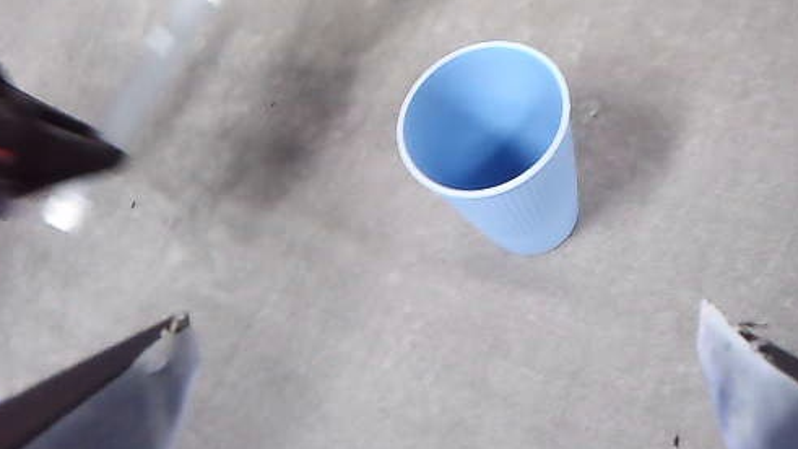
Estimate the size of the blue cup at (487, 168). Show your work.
Physical size ≈ 10.0 cm
Edges: (477, 44), (494, 240)
Apparent size = sqrt((494 - 477)^2 + (240 - 44)^2) = 197 px
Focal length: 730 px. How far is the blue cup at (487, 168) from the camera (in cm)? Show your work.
Distance = focal length * physical size / apparent size = 730 * 10.0 / 197 = 37.1 cm
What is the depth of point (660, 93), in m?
0.43
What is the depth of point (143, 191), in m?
0.52
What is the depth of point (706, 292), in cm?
37.6
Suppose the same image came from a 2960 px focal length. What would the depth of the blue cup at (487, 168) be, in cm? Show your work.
Distance = focal length * physical size / apparent size = 2960 * 10.0 / 197 = 150.3 cm
